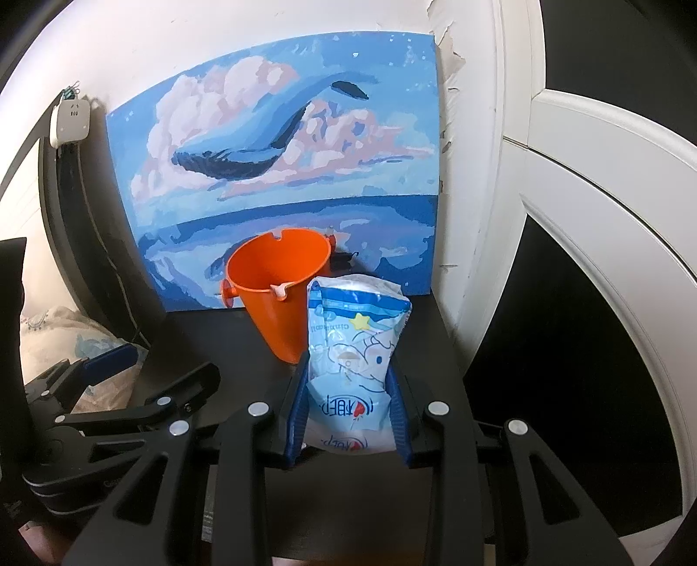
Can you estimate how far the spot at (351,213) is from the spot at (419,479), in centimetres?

About 33.1 centimetres

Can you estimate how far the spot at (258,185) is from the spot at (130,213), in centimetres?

About 24.2 centimetres

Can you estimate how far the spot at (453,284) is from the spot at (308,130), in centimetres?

About 37.0 centimetres

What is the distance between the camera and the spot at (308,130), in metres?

About 0.277 metres

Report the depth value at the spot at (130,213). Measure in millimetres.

About 316 millimetres

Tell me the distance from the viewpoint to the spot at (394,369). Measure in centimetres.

About 10.1 centimetres

